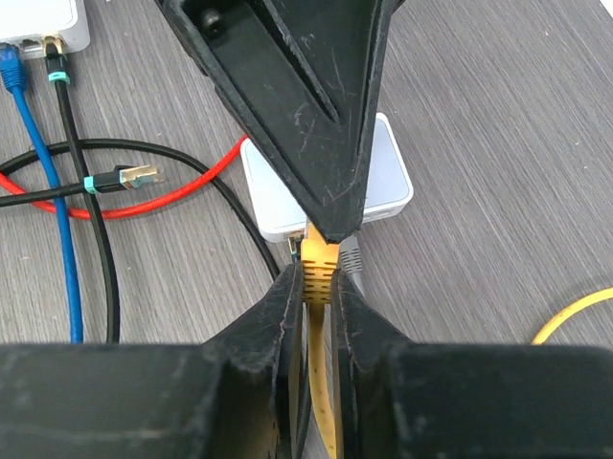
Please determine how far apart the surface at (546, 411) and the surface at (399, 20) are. 37.1 centimeters.
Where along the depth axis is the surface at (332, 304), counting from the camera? 12.1 centimeters.
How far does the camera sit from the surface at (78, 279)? 24.5 centimeters.
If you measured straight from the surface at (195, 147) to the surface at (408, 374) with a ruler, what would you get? 28.1 centimeters.
